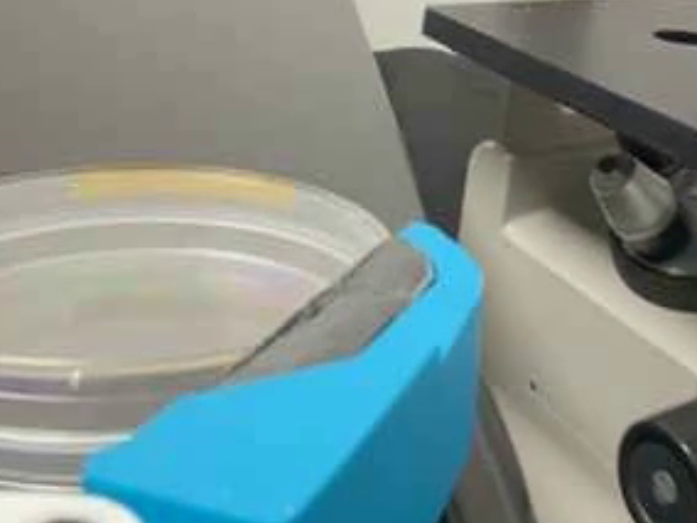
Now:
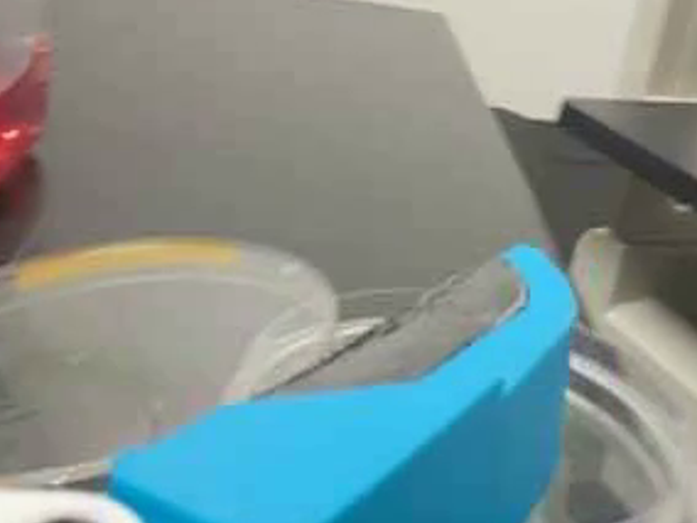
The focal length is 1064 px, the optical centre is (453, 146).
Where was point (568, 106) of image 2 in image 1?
[430, 12]
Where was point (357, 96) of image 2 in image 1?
[218, 33]
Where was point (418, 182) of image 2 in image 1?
[266, 109]
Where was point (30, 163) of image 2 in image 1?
out of view
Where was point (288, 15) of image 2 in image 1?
out of view
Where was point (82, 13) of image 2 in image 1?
out of view
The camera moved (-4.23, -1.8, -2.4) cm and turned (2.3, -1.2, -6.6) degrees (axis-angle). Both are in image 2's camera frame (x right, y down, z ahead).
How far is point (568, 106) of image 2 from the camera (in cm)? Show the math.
Same point in image 1: (430, 12)
Lens distortion: small
Corrected for the turn = (430, 12) rotated by (-2.3, 1.2, 6.6) degrees = (465, 55)
Disparity in x = 465 - 568 = -103 px
Pixels from centre = 465 - 453 = 12 px
Depth = (focal length * move right - pixels from centre * move ahead) / disparity = (1064 * (-4.23) - 12 * (-2.4)) / (-103) = (-4500.72 - (-28.8)) / (-103) = -4471.92 / (-103) = 43.4 cm
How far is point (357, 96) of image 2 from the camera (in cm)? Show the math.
Same point in image 1: (218, 33)
Lens distortion: small
Corrected for the turn = (218, 33) rotated by (-2.3, 1.2, 6.6) degrees = (254, 52)
Disparity in x = 254 - 357 = -103 px
Pixels from centre = 254 - 453 = -199 px
Depth = (focal length * move right - pixels from centre * move ahead) / disparity = (1064 * (-4.23) - (-199) * (-2.4)) / (-103) = (-4500.72 - 477.6) / (-103) = -4978.32 / (-103) = 48.3 cm
